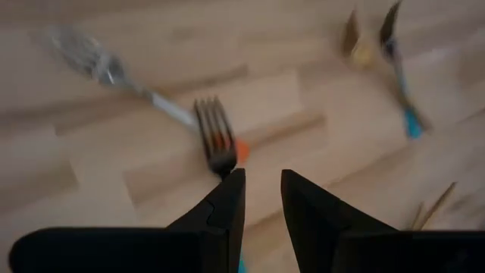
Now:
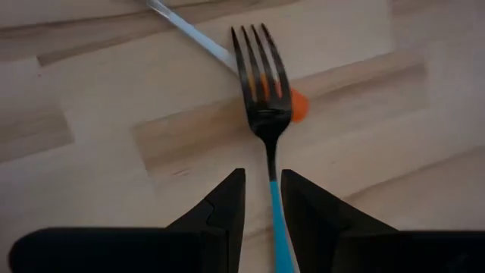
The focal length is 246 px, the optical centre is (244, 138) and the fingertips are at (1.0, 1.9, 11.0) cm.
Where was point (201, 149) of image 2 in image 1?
[174, 185]
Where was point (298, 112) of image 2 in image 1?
[242, 157]
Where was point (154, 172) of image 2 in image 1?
[140, 205]
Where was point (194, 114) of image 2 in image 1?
[168, 161]
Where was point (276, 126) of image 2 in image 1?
[228, 165]
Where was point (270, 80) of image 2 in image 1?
[222, 134]
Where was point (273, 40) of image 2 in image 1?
[223, 107]
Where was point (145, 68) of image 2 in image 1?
[132, 132]
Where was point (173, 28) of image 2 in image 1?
[153, 102]
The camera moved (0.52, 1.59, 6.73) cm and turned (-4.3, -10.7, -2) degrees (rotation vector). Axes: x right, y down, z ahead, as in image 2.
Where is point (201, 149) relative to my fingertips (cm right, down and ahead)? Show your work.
Same point in image 1: (174, 185)
Lens distortion: small
With the camera's turn undone = (174, 185) rotated by (4.3, 10.7, 2) degrees = (221, 163)
Shift in x = 221 − 201 = 20 px
Pixels from centre = 221 − 244 = -23 px
Depth = (focal length × move right − pixels from centre × move ahead) ÷ shift = (246 × 0.52 − (-23) × 6.73) ÷ 20 = (127.92 − (-154.79)) ÷ 20 = 282.71 ÷ 20 = 14.1 cm
Right of the camera = (x − centre x) × depth ÷ focal length = (201 − 244) × 14.1 ÷ 246 = -2.5 cm
Down from the camera = (y − centre y) × depth ÷ focal length = (149 − 138) × 14.1 ÷ 246 = 0.6 cm
Offset = (right, down, depth) − fingertips = (-2.5, 0.6, 14.1) − (1.0, 1.9, 11.0) = (-3.5, -1.3, 3.1) cm
Between the fingers? no
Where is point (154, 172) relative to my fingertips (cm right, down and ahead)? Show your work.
Same point in image 1: (140, 205)
Lens distortion: small
With the camera's turn undone = (140, 205) rotated by (4.3, 10.7, 2) degrees = (190, 180)
Shift in x = 190 − 154 = 36 px
Pixels from centre = 190 − 244 = -54 px
Depth = (focal length × move right − pixels from centre × move ahead) ÷ shift = (246 × 0.52 − (-54) × 6.73) ÷ 36 = (127.92 − (-363.42)) ÷ 36 = 491.34 ÷ 36 = 13.6 cm
Right of the camera = (x − centre x) × depth ÷ focal length = (154 − 244) × 13.6 ÷ 246 = -5.0 cm
Down from the camera = (y − centre y) × depth ÷ focal length = (172 − 138) × 13.6 ÷ 246 = 1.9 cm
Offset = (right, down, depth) − fingertips = (-5.0, 1.9, 13.6) − (1.0, 1.9, 11.0) = (-6.0, 0.0, 2.6) cm
Between the fingers? no
